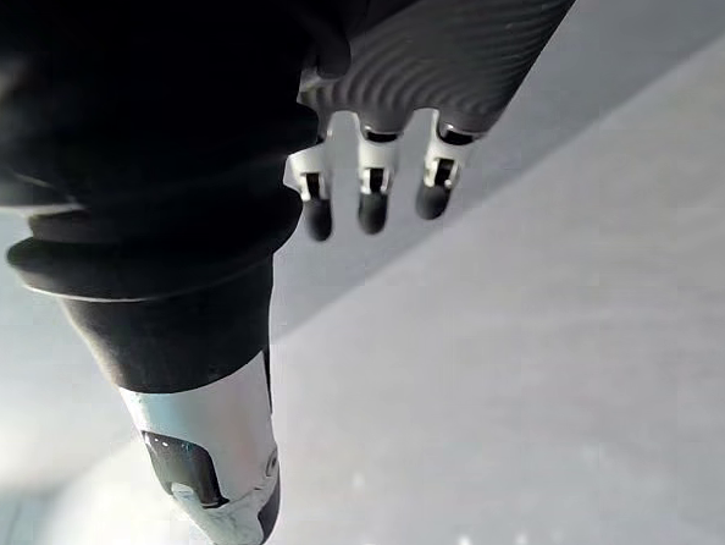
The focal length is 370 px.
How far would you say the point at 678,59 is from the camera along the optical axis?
47.1cm

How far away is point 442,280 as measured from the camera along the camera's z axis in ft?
2.027

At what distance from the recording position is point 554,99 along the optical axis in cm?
48.2

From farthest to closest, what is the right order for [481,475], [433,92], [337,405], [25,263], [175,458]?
[337,405], [481,475], [433,92], [175,458], [25,263]

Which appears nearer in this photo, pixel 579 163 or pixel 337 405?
pixel 579 163

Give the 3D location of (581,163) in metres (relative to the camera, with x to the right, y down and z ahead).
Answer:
(0.305, -0.152, 0.523)

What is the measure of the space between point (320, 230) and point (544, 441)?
0.406 m

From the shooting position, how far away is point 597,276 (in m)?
0.457

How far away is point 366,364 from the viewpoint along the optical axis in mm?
672

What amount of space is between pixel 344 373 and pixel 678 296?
0.512 meters

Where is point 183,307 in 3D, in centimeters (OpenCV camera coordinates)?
(-3.0, 0.6, 6.0)

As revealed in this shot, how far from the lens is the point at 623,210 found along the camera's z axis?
0.464m

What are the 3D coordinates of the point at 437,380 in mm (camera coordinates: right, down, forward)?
(114, 165, 559)

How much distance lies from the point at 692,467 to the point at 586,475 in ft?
0.309

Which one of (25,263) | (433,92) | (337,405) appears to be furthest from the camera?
(337,405)

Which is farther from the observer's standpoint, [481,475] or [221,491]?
[481,475]

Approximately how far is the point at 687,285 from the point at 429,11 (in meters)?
0.466

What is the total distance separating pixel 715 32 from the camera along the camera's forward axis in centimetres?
44.9

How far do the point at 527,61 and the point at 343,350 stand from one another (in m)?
0.672

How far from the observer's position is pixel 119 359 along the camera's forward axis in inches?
2.45

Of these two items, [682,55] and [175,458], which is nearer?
[175,458]

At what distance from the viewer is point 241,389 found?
73 mm

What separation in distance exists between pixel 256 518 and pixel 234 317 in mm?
70
